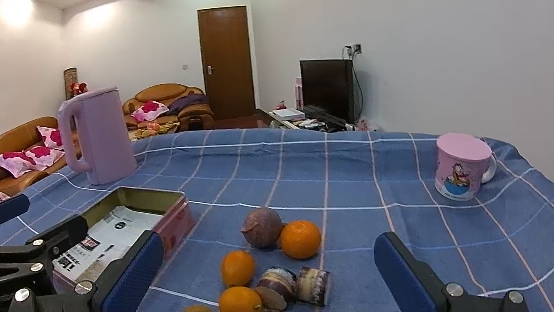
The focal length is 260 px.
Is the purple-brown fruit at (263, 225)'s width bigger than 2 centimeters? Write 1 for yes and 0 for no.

1

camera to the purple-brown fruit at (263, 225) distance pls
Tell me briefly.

Roughly 27.6 centimeters.

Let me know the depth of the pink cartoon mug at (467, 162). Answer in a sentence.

The pink cartoon mug at (467, 162) sits about 29.7 centimeters away.

